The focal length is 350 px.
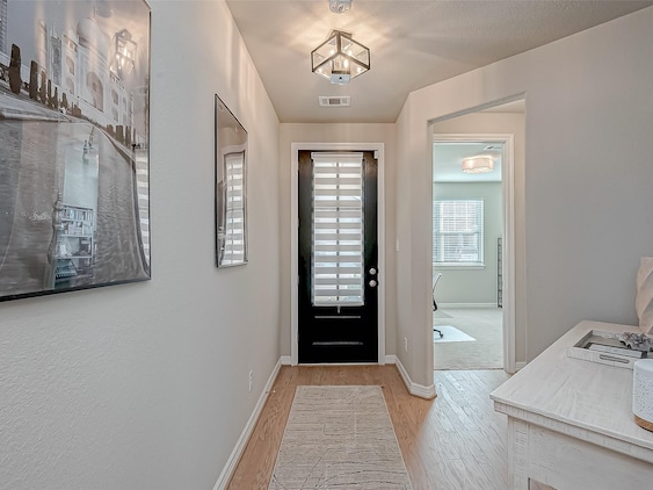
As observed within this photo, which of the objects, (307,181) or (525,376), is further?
(307,181)

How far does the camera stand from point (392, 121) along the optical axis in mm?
3555

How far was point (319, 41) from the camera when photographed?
2132mm

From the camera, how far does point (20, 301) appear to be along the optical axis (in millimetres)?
624

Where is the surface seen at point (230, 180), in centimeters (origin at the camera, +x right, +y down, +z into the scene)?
(-53, -36, 190)

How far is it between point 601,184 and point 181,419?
8.07ft

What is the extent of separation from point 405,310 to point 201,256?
2190 millimetres

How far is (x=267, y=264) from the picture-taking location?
2.96 metres

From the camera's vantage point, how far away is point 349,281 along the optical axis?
3584mm

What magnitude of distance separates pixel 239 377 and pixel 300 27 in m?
2.07

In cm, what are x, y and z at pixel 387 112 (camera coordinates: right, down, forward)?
(59, -127, 331)

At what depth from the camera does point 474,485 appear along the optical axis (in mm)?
1803

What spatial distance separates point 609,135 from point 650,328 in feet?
3.51

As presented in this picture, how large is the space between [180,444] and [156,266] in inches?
27.4

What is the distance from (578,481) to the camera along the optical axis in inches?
35.3

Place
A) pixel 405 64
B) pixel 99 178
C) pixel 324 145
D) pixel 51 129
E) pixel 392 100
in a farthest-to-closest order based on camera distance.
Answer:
pixel 324 145, pixel 392 100, pixel 405 64, pixel 99 178, pixel 51 129

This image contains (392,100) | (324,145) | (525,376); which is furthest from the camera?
(324,145)

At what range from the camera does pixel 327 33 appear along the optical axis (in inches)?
80.4

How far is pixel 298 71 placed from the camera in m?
2.51

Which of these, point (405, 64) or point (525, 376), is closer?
point (525, 376)

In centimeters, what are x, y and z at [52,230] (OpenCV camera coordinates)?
(-53, -3, 66)

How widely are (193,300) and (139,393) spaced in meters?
0.44

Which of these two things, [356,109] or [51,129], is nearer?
[51,129]
